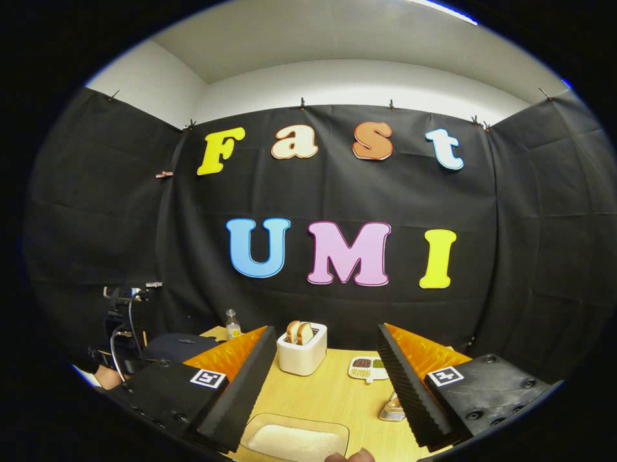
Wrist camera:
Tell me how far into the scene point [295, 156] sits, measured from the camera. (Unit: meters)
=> around 0.963 meters
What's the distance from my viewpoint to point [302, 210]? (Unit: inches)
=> around 36.5 inches
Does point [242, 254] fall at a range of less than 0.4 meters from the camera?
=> no
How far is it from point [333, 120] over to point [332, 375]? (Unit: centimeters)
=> around 130.0 centimeters
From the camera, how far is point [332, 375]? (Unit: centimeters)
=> around 54.9 centimeters
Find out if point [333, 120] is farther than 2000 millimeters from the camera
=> no
